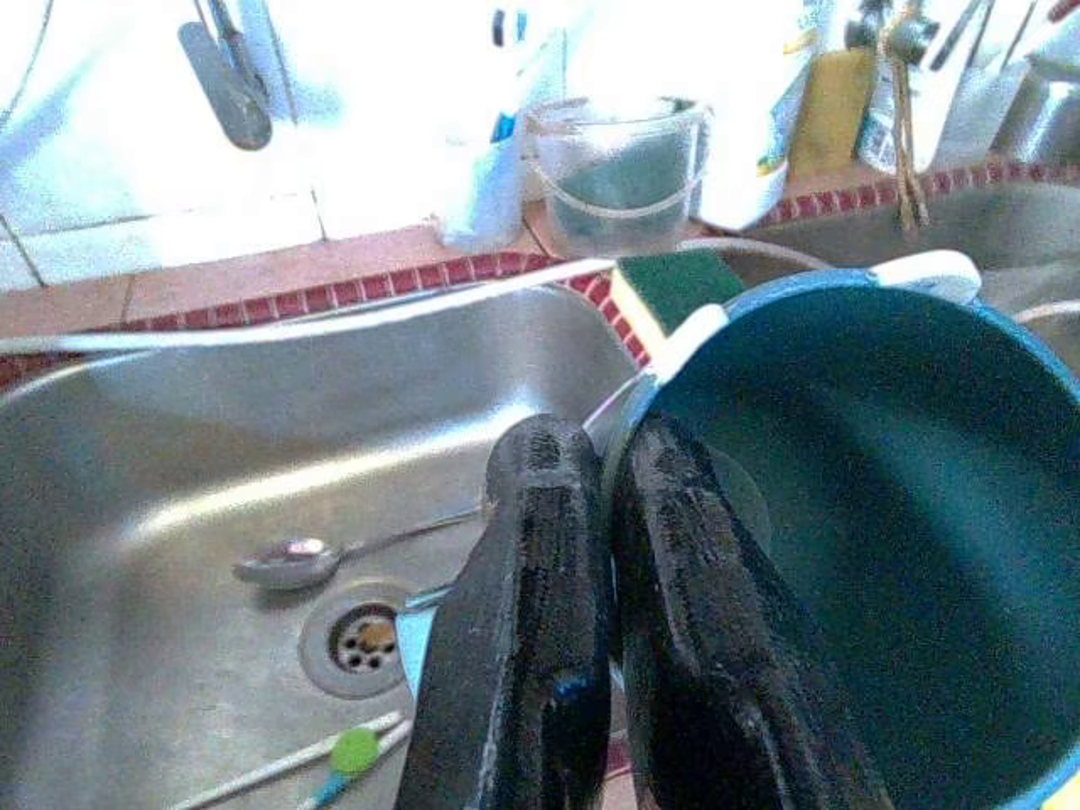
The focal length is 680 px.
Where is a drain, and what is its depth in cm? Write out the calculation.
Location: (350, 658)
Endpoints: (346, 697), (360, 580)
Span in pixels = √((360 − 346)² + (697 − 580)²) = 118 px
Actual span ≈ 7.9 cm
Depth = focal length × actual span ÷ span in pixels = 680 × 7.9 ÷ 118 = 45.5 cm
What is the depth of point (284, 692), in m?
0.420
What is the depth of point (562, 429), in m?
0.083
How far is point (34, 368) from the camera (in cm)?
40.6
